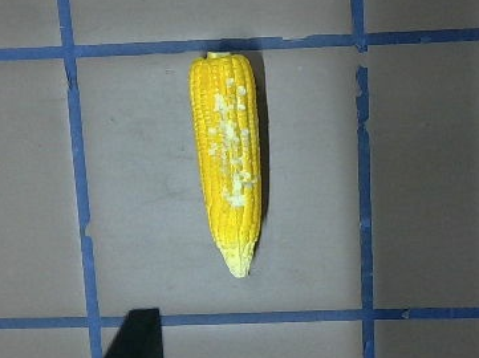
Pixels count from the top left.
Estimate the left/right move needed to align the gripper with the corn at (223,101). Maybe 3 inches to the left.
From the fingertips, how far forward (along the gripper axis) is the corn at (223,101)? 12 inches ahead.
